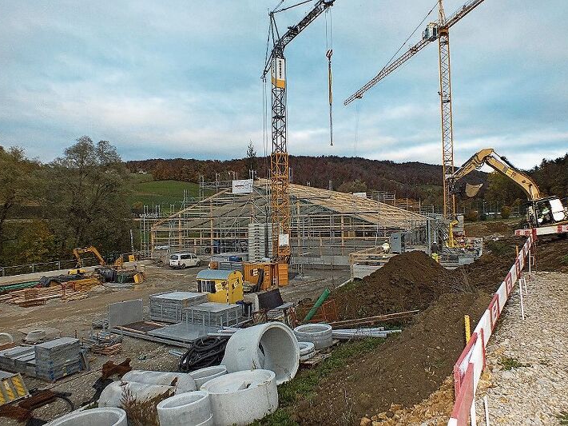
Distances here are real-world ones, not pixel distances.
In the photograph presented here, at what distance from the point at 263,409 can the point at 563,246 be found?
62.3 feet

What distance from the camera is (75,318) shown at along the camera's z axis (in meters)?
16.1

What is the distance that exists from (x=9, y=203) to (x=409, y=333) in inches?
1177

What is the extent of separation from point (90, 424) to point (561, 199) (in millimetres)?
22712

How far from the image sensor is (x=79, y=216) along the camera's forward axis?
3278cm

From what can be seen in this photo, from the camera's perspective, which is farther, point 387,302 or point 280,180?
point 280,180

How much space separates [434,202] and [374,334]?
201 feet

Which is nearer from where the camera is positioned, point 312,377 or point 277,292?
point 312,377

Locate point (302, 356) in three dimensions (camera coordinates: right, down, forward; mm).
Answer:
(411, 3196, 9140)

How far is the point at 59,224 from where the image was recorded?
31.7m

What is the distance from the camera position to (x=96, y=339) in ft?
40.3

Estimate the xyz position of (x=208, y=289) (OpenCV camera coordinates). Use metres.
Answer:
(-2.98, 3.05, 16.46)

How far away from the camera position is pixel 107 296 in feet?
67.9

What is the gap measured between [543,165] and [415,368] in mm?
84516

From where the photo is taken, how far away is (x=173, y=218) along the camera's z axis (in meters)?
33.9

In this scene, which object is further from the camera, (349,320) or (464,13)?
(464,13)

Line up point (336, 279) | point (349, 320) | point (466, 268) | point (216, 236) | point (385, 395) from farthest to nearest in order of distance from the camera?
point (216, 236) → point (336, 279) → point (466, 268) → point (349, 320) → point (385, 395)

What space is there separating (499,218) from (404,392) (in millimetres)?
61469

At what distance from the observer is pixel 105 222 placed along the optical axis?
33417 mm

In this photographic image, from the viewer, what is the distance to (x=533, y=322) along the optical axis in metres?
7.65

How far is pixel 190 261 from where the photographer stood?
99.8 ft

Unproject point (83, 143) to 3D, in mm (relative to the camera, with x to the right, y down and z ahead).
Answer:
(-16367, -5673, 34171)

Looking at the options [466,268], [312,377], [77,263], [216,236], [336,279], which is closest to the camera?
[312,377]
